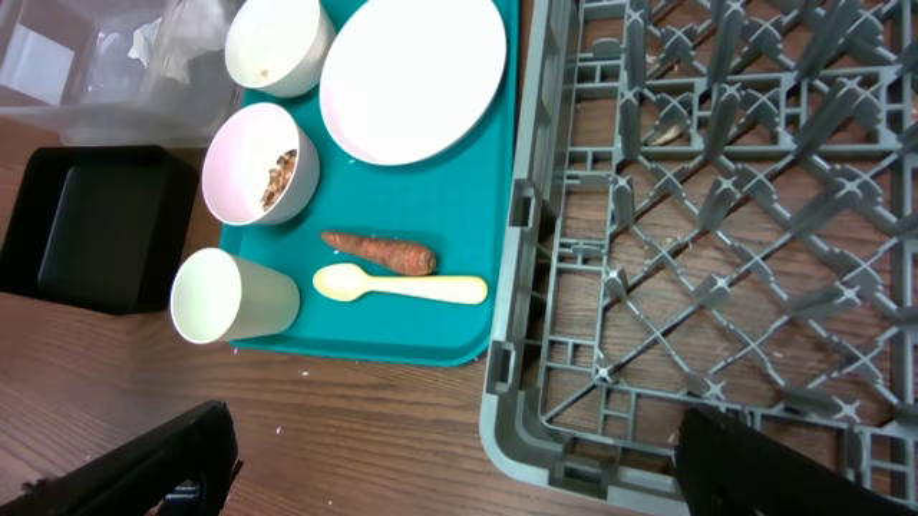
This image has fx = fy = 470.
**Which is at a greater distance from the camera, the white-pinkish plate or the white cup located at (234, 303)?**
white-pinkish plate

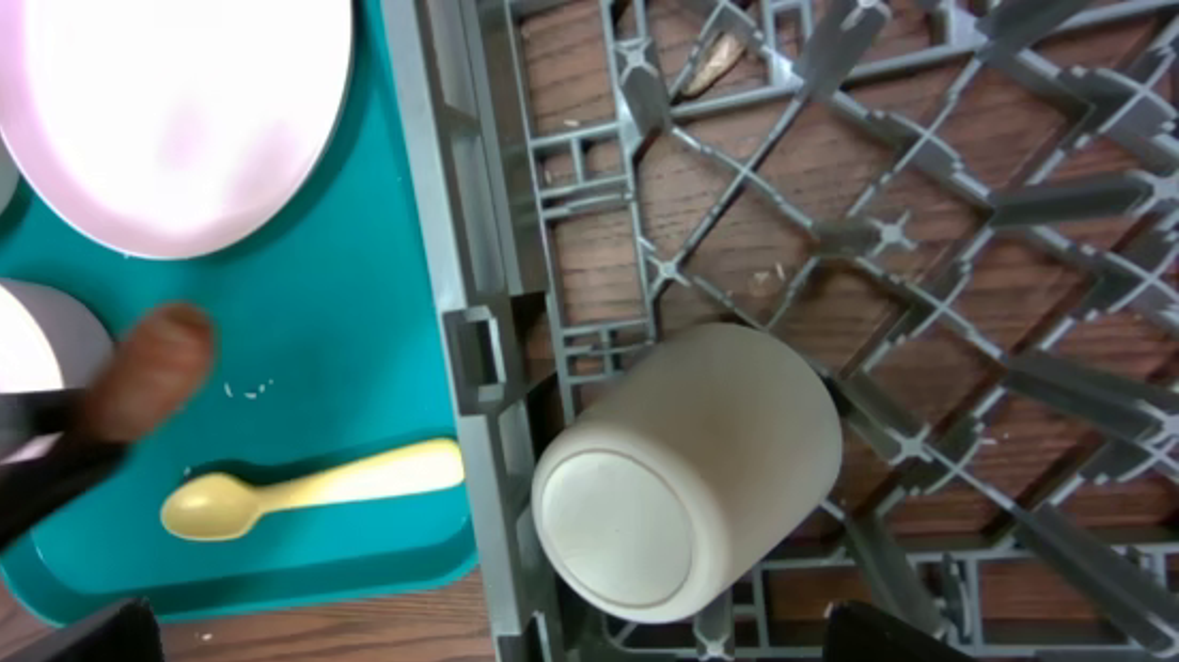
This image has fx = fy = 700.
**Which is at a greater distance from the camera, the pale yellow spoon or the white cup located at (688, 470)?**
pale yellow spoon

